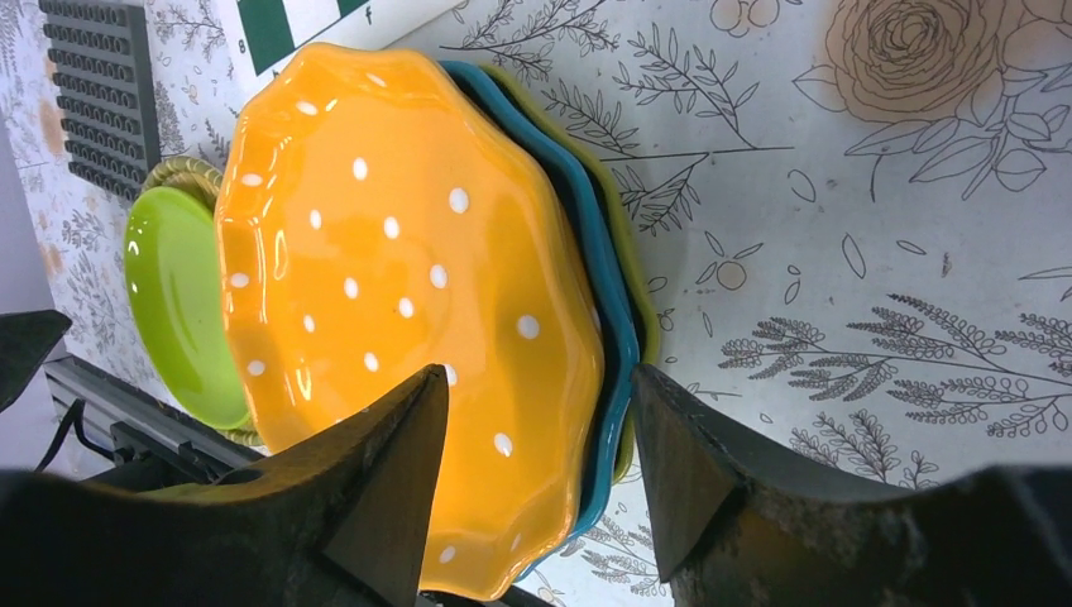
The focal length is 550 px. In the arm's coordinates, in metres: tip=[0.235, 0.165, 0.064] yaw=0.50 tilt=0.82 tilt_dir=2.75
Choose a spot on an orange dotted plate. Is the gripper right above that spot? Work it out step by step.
Orange dotted plate: at (400, 259)
Where the gripper would land: (559, 365)
Gap right in the picture ~ -0.069 m
Gap up in the picture ~ 0.023 m
Picture right, in the arm's axes = (cos(yaw), sin(yaw)) = (cos(0.50), sin(0.50)) = (0.878, 0.479)
Picture up, in the arm's axes = (-sin(yaw), cos(yaw)) = (-0.479, 0.878)
Move = gap right * picture right + gap up * picture up = -0.069 * (0.878, 0.479) + 0.023 * (-0.479, 0.878) = (-0.072, -0.013) m
New position = tip + move = (0.235, 0.165) + (-0.072, -0.013) = (0.163, 0.152) m
Length of the move = sqrt((-0.072)**2 + (-0.013)**2) = 0.073 m
Lined up (within 0.02 m)? 0.073 >= 0.02, so no
